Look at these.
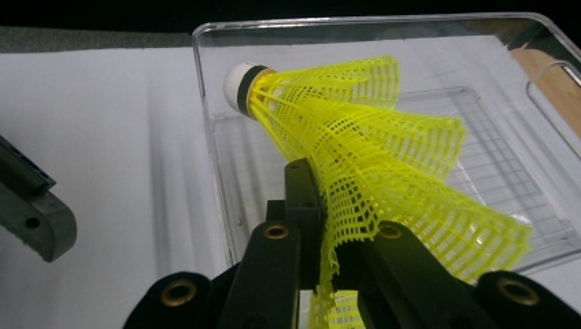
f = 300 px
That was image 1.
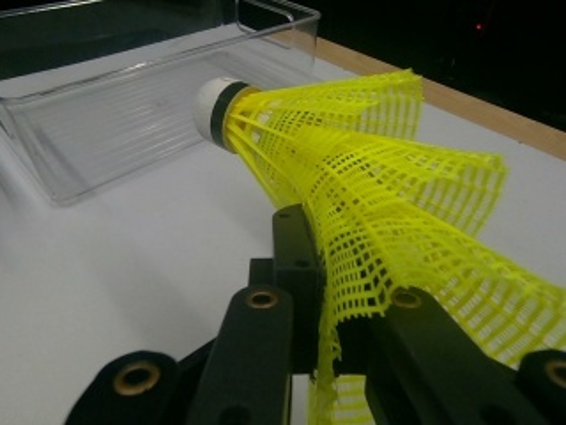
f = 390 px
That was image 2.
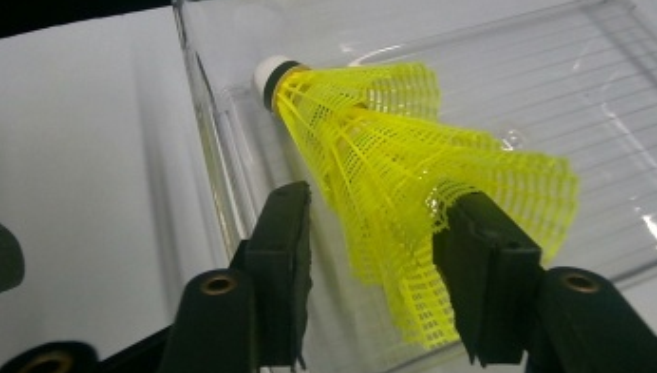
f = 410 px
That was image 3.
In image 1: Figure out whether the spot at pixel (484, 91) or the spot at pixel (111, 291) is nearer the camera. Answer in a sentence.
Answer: Of the spot at pixel (111, 291) and the spot at pixel (484, 91), the one in front from the camera's view is the spot at pixel (111, 291).
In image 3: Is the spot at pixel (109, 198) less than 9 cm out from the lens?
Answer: No.
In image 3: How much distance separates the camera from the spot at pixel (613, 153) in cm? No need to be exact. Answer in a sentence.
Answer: The image puts the spot at pixel (613, 153) at a depth of 20 cm.
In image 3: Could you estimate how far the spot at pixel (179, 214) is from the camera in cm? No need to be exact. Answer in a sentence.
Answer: Measured from the camera, the spot at pixel (179, 214) is 18 cm away.
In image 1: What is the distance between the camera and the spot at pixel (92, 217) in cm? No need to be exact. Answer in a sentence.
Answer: The camera's distance to the spot at pixel (92, 217) comes out to 17 cm.
